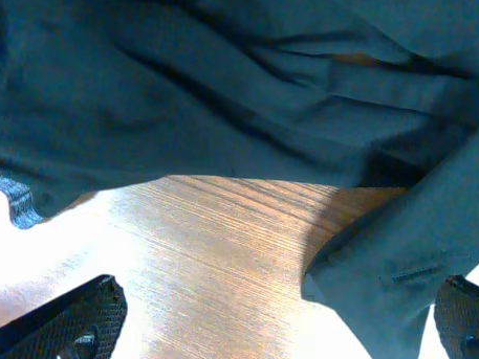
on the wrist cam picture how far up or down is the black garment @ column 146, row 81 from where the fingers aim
1.9 cm up
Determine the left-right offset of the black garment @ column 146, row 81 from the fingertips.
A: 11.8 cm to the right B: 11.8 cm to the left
B
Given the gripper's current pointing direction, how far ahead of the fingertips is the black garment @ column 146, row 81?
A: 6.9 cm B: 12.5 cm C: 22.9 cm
C
